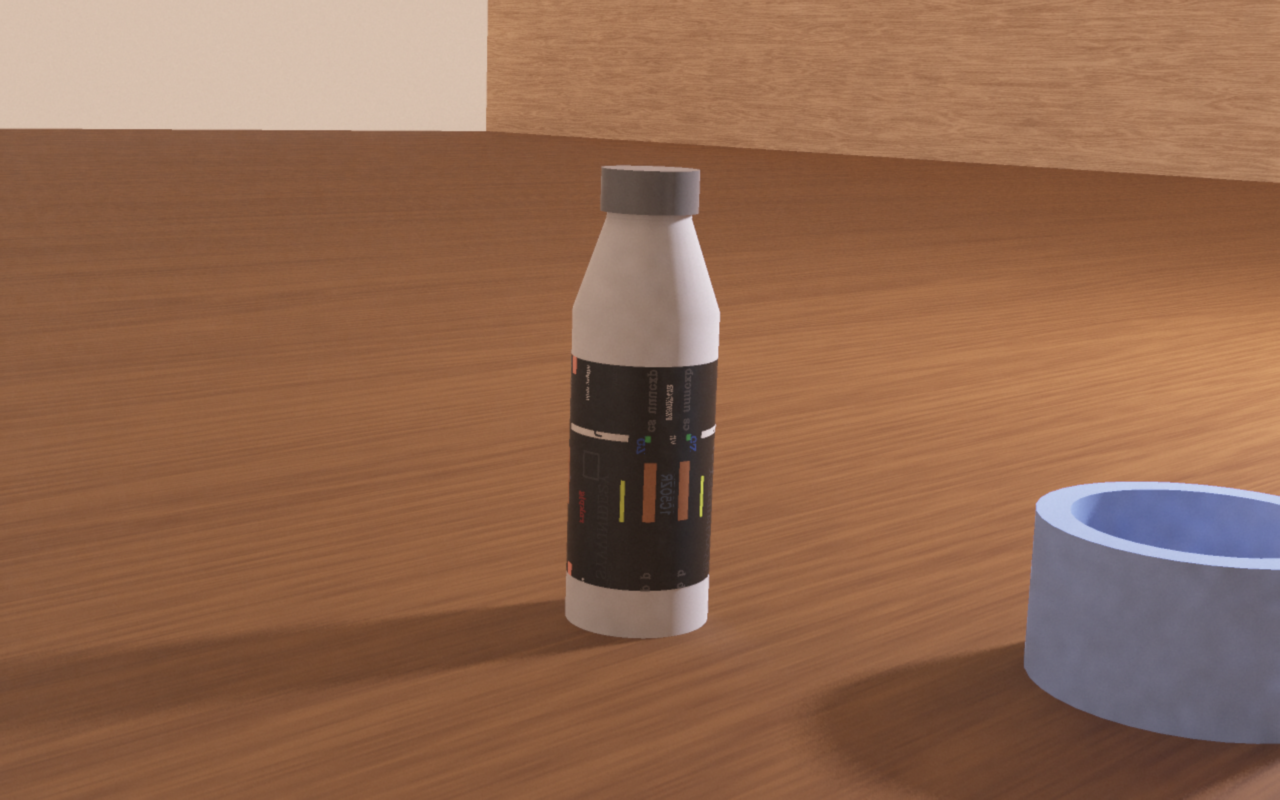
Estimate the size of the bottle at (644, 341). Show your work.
Actual span ≈ 14.3 cm
Edge pixels: (634, 637), (651, 166)
Apparent span = √((651 − 634)² + (637 − 166)²) = 471 px
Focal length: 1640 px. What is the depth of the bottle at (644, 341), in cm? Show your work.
Distance from the camera = focal length × actual span / apparent span = 1640 × 14.3 / 471 = 49.8 cm
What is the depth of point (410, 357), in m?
0.995
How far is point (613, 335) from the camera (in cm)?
48.6
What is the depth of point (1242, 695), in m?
0.432
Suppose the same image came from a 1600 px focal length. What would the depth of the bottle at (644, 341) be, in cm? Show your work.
Distance from the camera = focal length × actual span / apparent span = 1600 × 14.3 / 471 = 48.6 cm
